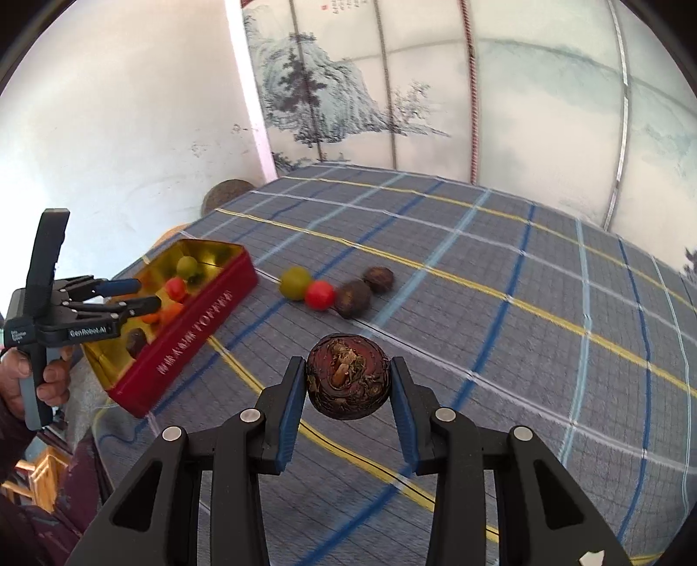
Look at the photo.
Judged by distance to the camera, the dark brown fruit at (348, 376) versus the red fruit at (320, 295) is closer.
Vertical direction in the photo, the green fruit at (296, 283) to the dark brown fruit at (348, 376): down.
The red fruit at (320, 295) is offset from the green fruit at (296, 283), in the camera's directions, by 27 mm to the right, 13 mm down and 15 mm back.
